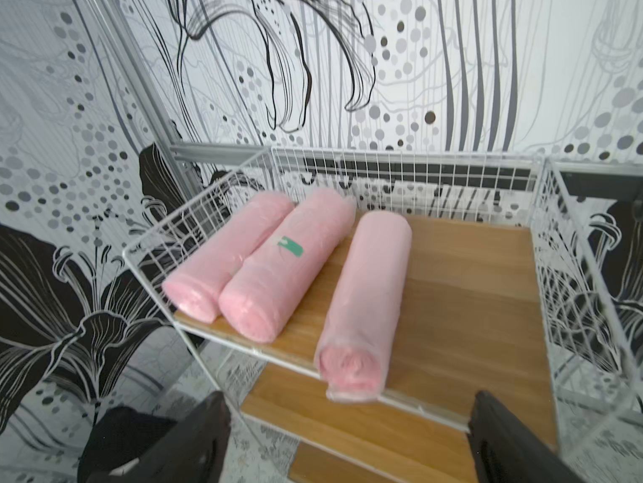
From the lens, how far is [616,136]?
29.0 cm

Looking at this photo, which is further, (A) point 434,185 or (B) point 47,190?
(B) point 47,190

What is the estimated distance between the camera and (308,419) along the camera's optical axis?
1.089 ft

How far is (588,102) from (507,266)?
0.718 ft

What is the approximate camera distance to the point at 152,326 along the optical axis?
70.4 centimetres

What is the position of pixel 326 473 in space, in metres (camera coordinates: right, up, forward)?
(0.010, -0.374, 0.485)

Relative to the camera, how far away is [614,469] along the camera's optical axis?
400mm

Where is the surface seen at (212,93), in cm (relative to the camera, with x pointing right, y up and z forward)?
(-19.5, 25.0, 53.9)

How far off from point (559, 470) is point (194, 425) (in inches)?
3.53

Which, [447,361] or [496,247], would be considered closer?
[447,361]

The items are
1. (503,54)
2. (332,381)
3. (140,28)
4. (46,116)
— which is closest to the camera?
(332,381)

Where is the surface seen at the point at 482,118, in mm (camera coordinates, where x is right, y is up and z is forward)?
(209, 149, 349)

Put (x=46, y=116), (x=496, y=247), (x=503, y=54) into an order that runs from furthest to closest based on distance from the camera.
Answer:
(x=46, y=116) > (x=503, y=54) > (x=496, y=247)

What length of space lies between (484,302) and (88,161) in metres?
0.670

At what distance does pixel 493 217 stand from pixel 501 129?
0.123m

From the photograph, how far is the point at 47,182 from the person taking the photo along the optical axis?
0.515 metres

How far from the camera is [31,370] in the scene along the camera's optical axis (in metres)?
0.537

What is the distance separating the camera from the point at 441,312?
211 mm

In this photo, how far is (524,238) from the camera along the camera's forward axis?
25.3cm

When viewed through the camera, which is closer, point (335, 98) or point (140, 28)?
point (335, 98)

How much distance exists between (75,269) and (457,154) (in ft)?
2.243

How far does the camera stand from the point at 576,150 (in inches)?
12.43

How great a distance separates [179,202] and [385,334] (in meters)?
0.675
